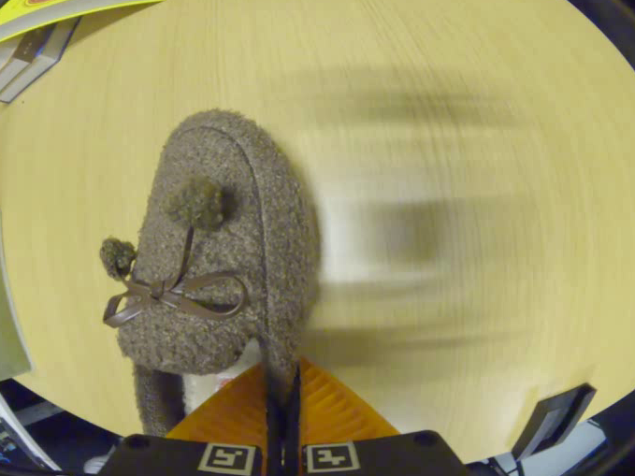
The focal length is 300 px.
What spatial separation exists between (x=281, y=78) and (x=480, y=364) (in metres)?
0.230

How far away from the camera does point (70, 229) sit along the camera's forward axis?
194 millimetres

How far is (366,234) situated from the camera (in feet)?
0.497

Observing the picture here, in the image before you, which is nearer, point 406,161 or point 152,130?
point 406,161

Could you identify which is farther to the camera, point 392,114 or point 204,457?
point 392,114

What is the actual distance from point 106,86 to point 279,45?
0.175 m

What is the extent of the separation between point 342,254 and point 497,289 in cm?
8.9

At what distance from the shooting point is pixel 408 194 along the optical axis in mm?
150

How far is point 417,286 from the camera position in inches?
5.73

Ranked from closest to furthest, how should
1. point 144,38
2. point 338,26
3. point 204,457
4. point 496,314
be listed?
point 204,457 → point 496,314 → point 338,26 → point 144,38

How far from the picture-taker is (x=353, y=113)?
157 mm

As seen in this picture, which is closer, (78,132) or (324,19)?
(324,19)

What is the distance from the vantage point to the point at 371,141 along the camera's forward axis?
0.506ft

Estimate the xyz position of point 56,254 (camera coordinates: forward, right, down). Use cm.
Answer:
(19.7, -23.5, 1.8)

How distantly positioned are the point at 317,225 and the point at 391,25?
17.9 cm

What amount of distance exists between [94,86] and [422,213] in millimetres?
319

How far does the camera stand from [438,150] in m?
0.148

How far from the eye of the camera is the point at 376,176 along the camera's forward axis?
6.00 inches

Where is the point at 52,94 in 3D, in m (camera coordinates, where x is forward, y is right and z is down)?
(0.213, -0.315, -0.207)

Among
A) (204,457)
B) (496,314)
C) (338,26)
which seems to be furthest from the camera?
(338,26)

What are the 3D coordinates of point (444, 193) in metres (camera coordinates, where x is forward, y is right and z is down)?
(0.147, 0.067, -0.027)

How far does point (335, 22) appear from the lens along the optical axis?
6.51 inches

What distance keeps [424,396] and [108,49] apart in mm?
454
